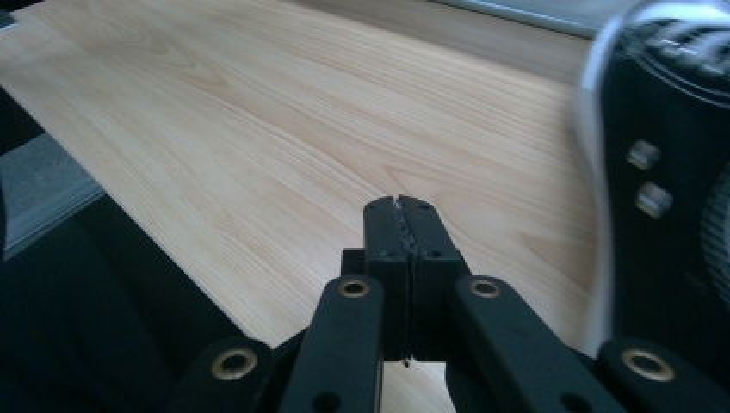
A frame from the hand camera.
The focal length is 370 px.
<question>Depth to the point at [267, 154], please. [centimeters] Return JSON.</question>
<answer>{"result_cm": 21.0}</answer>
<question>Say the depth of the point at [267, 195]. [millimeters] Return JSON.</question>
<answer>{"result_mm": 191}</answer>
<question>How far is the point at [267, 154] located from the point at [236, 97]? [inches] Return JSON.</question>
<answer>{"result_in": 2.6}</answer>
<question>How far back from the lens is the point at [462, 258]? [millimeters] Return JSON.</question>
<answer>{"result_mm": 85}</answer>
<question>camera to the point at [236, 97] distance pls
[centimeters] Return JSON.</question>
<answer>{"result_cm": 24.8}</answer>
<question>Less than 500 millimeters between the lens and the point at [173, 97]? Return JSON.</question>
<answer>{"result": true}</answer>
